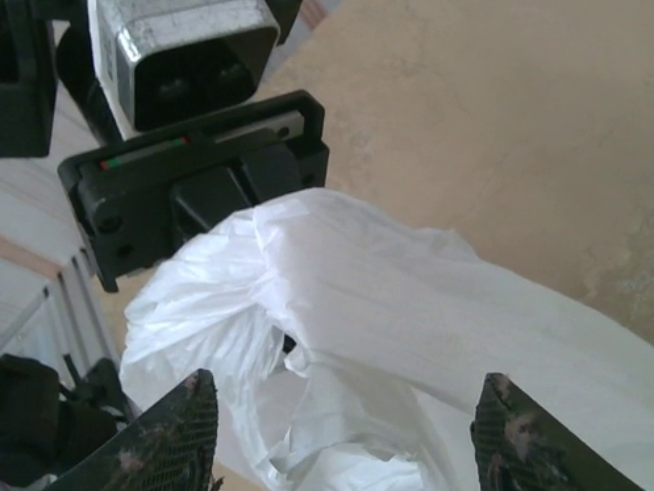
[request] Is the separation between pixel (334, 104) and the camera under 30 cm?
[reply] No.
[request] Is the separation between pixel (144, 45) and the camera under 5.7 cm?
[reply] No.
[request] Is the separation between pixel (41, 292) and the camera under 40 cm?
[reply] No.
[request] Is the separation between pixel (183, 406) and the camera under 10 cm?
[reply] Yes.
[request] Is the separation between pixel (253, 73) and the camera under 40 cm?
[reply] Yes.
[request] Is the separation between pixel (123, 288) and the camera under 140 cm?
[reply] Yes.
